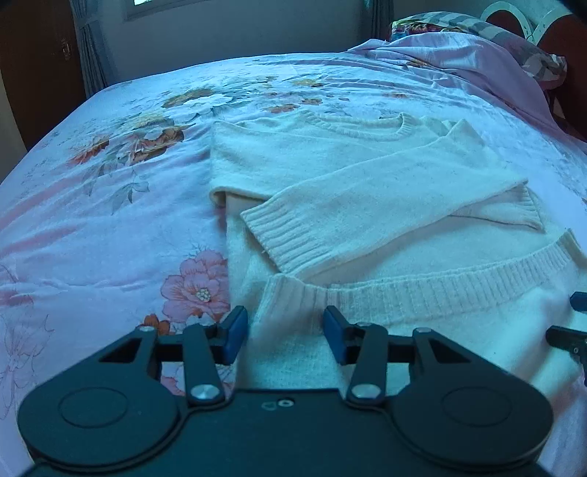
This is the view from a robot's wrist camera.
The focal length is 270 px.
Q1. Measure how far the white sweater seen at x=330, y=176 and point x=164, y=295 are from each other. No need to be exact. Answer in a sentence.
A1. I get 0.17 metres.

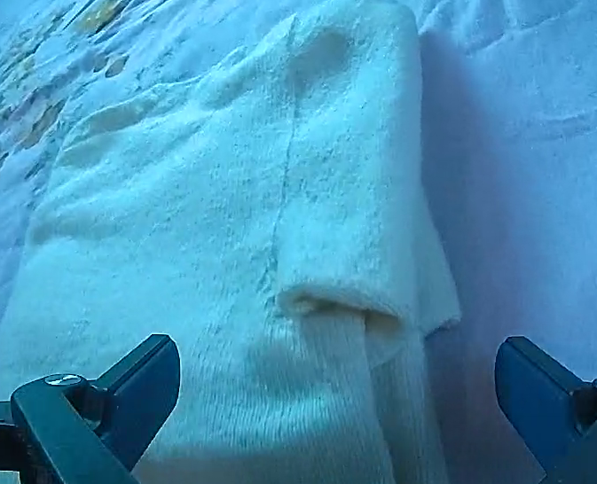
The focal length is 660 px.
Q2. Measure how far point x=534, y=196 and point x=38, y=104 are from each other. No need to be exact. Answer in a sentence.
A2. I get 0.42 metres.

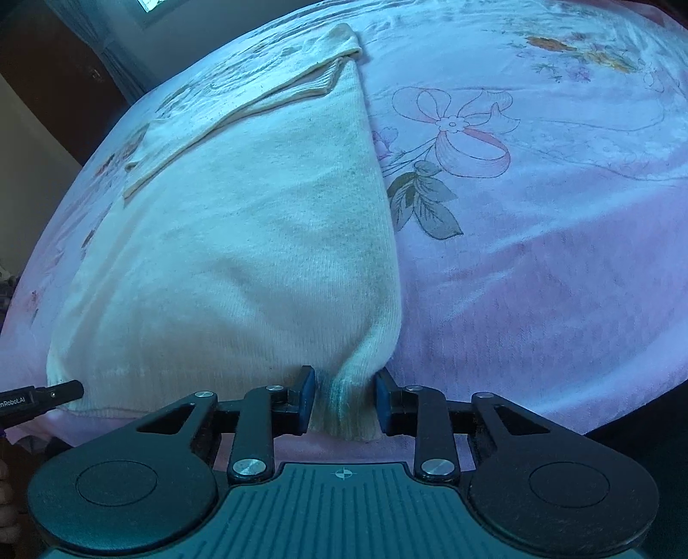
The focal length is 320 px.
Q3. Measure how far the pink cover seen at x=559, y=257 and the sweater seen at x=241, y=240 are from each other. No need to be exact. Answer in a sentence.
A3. I get 0.18 metres.

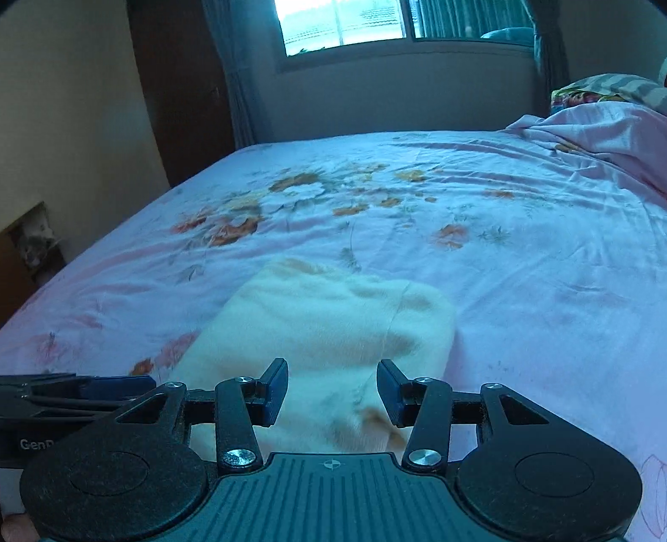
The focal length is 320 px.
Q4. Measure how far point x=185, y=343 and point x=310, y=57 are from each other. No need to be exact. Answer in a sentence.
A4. I get 1.97 metres.

